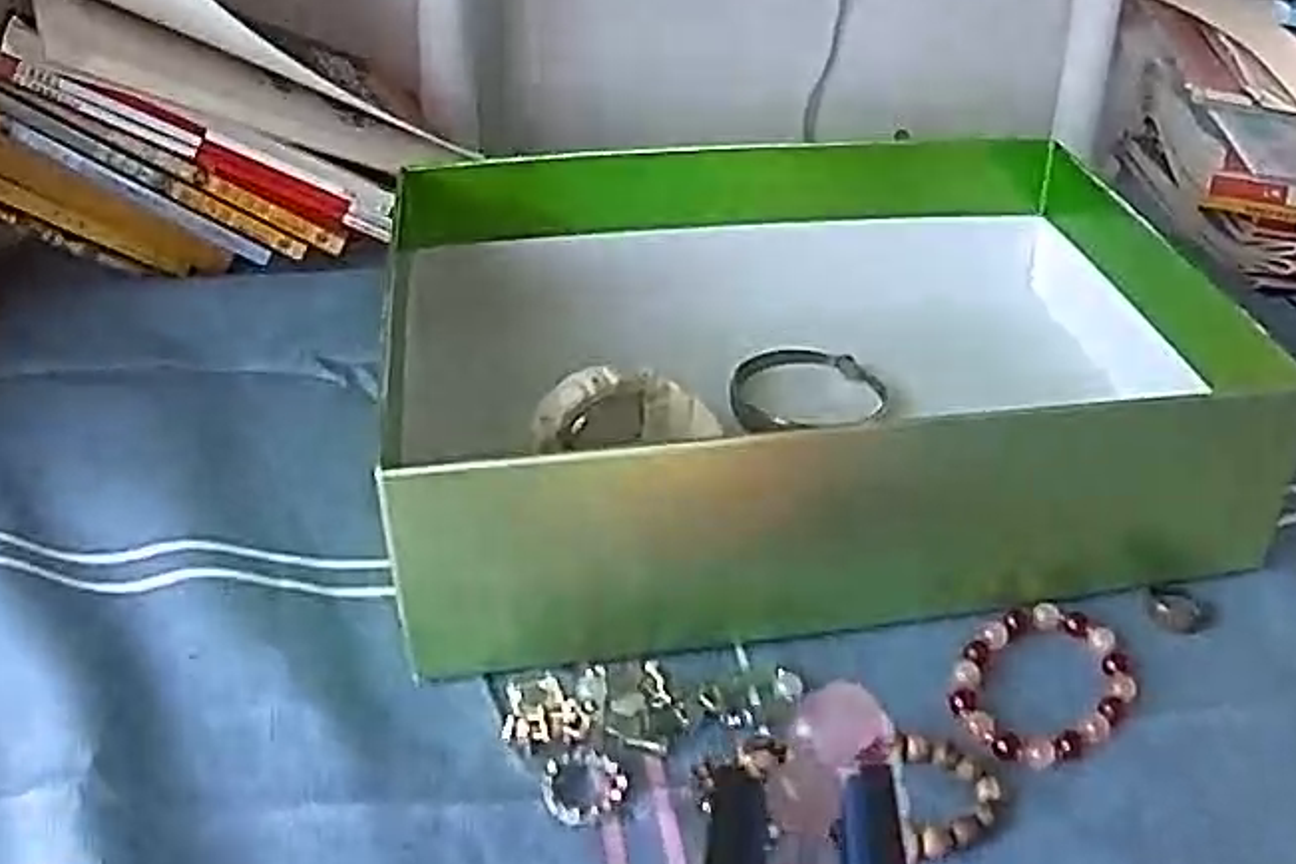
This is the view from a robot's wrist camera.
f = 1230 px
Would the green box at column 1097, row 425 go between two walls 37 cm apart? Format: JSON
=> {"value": true}
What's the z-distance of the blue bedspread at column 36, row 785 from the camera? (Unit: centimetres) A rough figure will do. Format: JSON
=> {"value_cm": 28}
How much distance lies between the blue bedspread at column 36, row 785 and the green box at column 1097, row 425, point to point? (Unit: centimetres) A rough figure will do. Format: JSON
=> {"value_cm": 31}
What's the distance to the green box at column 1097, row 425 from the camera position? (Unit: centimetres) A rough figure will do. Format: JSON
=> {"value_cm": 33}
